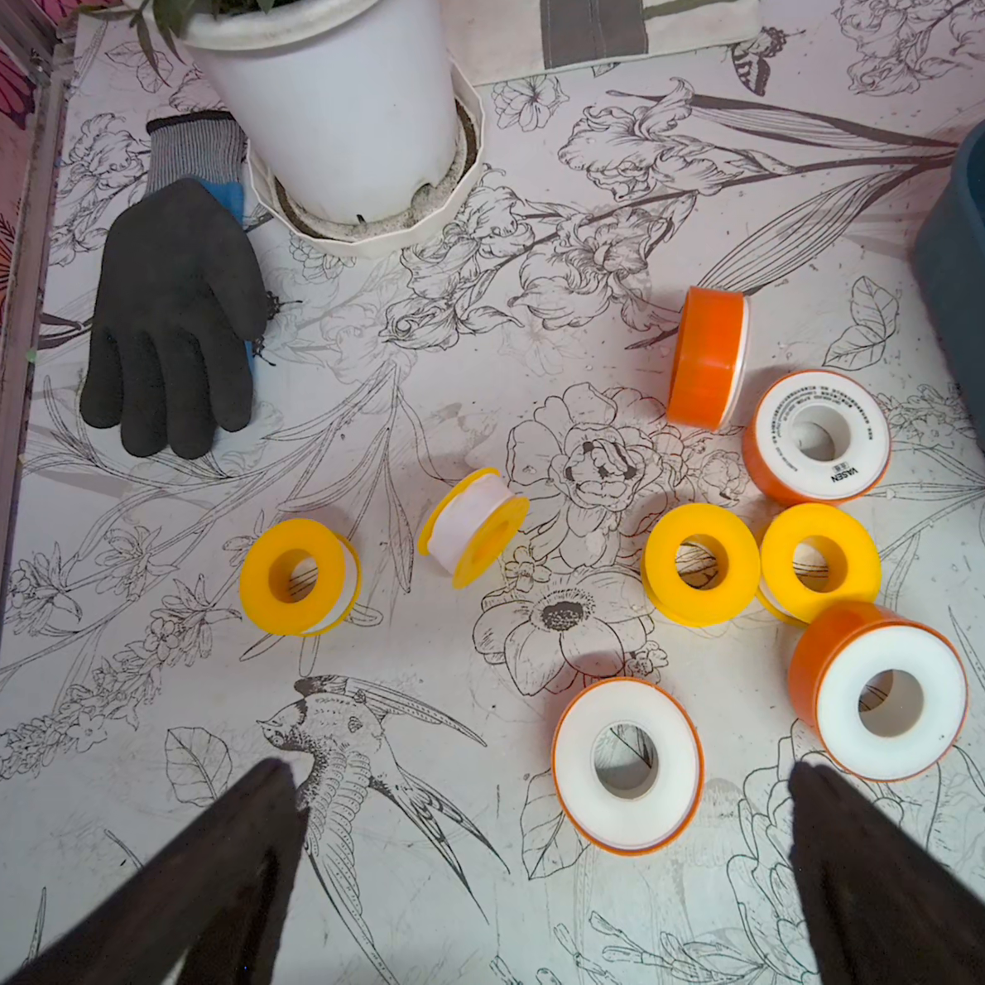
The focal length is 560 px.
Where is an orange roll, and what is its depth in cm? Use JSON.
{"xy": [713, 328], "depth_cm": 28.4}
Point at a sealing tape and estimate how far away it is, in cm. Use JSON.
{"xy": [294, 541], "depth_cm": 30.4}
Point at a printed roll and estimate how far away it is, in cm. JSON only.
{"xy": [862, 641], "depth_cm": 25.1}
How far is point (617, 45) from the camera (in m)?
0.407
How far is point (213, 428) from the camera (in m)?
0.343
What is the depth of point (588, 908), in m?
0.269
